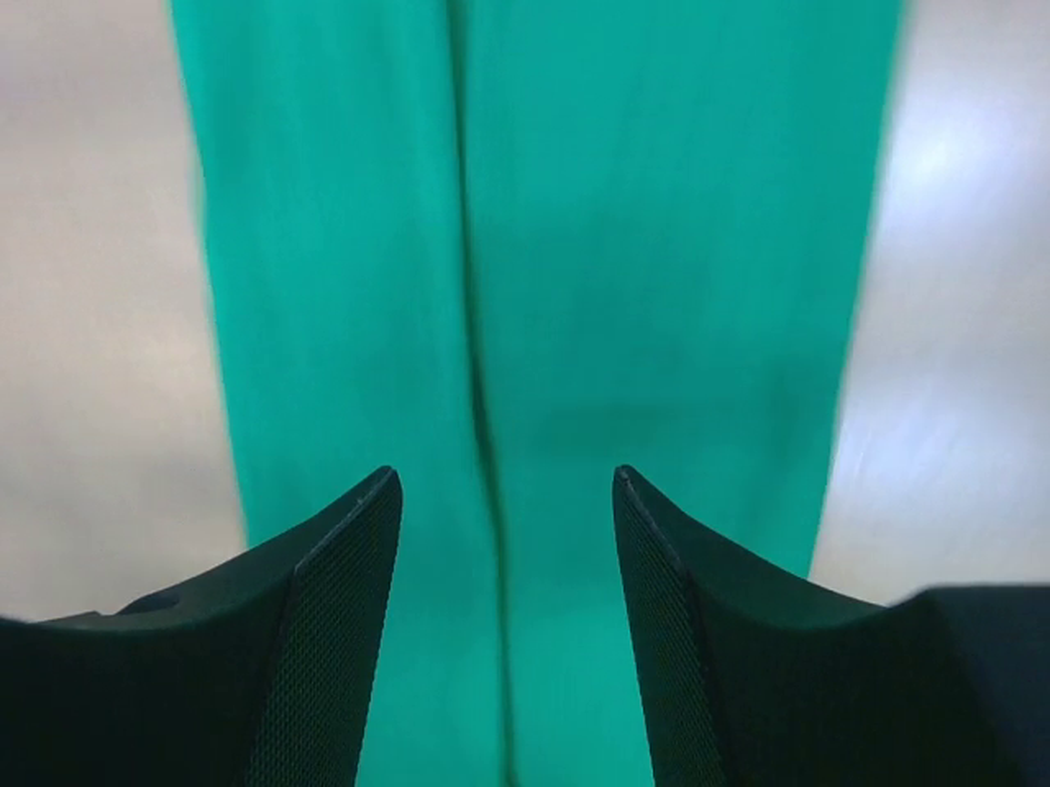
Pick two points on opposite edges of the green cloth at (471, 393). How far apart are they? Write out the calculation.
True size ≈ 21.0 cm
Endpoints: (225, 393), (835, 393)
Size in the image = 835 - 225 = 610 px
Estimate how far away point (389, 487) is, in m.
0.136
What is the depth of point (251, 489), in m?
0.249
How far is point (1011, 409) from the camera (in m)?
0.176
